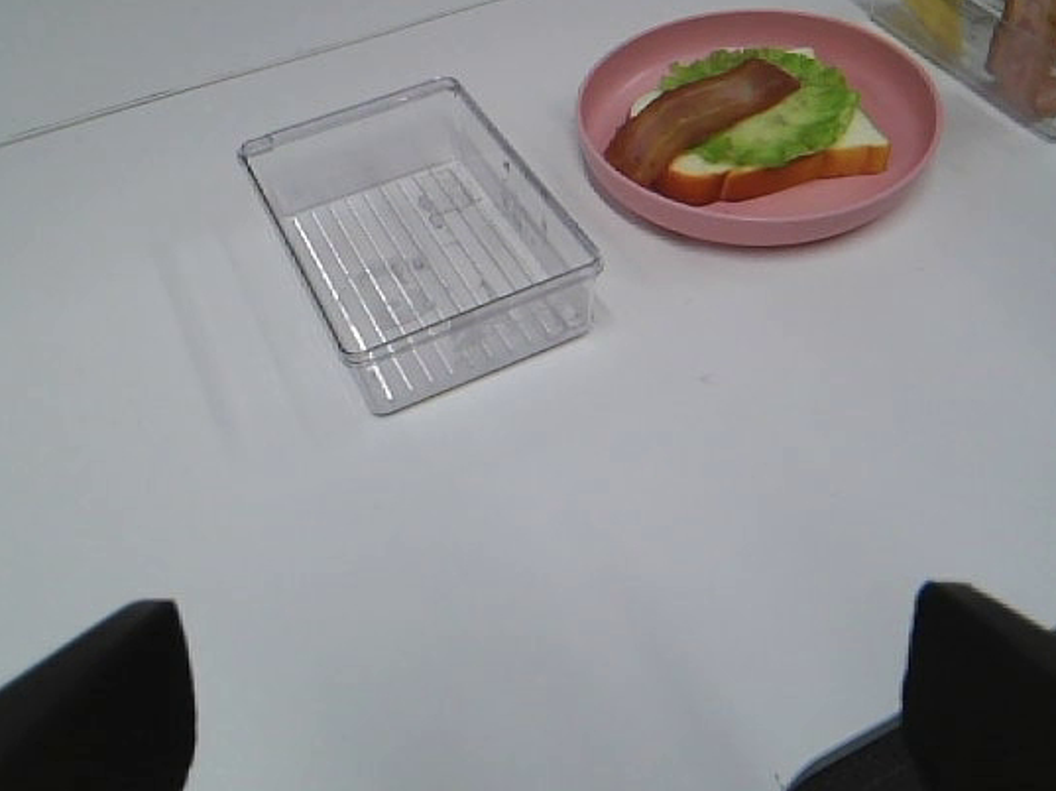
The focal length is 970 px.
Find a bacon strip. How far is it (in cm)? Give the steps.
Pixel: (685, 117)
Opposite edges: (614, 165), (772, 65)
Size in the image = sqrt((772 - 614)^2 + (165 - 65)^2) = 187 px
Physical size: about 11.5 cm
Distance from the camera = focal length * physical size / size in the image = 970 * 11.5 / 187 = 59.7 cm
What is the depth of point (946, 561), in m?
0.40
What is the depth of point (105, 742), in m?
0.10
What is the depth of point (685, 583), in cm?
40.3
